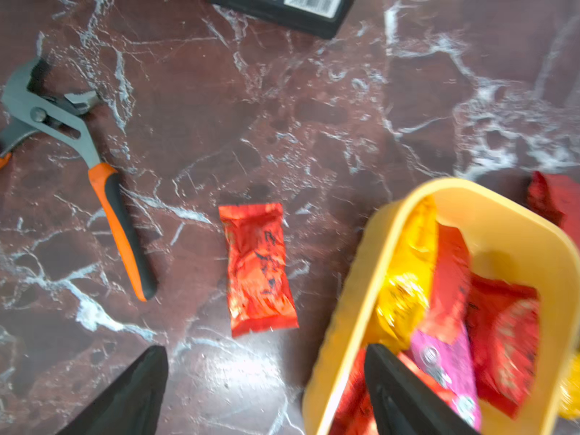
left or right of the jaws: the orange-handled pliers at pixel (45, 114) Left for the orange-handled pliers at pixel (45, 114).
Which direction, up or down in its own view, must the hand go to point right at the orange-handled pliers at pixel (45, 114)? It has to go up to point at the orange-handled pliers at pixel (45, 114).
How far is the red tea bag at pixel (260, 298) laterally from where the fingertips are? Approximately 0.4 cm to the left.
Question for the scene: gripper goes 4 cm ahead in its facing direction — is the red tea bag at pixel (260, 298) still beyond it? Yes or no? Yes
How far does the hand have to reach forward to get level with the orange-handled pliers at pixel (45, 114)? 14.5 cm more.
